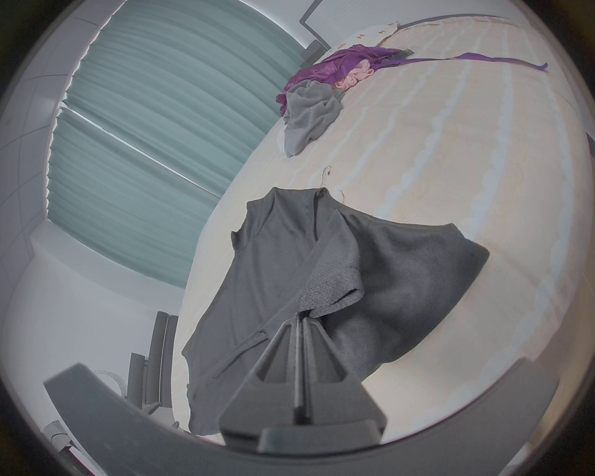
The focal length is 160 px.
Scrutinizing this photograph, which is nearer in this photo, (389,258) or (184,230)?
(389,258)

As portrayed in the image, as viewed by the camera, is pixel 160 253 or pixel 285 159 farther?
pixel 160 253

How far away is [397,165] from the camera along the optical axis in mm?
154

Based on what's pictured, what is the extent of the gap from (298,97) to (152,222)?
2055 millimetres

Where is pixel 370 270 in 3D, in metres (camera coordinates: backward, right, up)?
(-0.119, 0.059, -0.026)

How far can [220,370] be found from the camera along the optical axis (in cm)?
21.7

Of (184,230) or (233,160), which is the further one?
(184,230)

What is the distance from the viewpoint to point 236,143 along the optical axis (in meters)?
1.262

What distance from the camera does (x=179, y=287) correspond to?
7.015 feet

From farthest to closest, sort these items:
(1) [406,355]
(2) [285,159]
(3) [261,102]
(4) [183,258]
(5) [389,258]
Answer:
(4) [183,258] → (3) [261,102] → (2) [285,159] → (5) [389,258] → (1) [406,355]

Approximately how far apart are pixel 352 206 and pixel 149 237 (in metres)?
2.349

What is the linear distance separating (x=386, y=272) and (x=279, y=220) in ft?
0.684

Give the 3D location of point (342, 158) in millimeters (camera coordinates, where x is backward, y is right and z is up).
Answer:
(-234, 73, 126)

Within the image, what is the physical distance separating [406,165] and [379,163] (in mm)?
37

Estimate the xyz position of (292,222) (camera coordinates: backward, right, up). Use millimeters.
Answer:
(-242, -6, 23)

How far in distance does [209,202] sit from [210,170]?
0.367 meters

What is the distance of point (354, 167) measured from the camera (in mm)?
205

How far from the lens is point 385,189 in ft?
0.507

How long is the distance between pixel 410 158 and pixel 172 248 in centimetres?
237.1

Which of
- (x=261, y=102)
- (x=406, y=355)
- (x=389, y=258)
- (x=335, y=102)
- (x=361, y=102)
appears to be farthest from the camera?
(x=261, y=102)

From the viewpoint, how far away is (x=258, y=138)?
4.254 feet

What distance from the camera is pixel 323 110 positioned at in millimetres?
300

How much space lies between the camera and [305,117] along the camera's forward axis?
1.044 feet
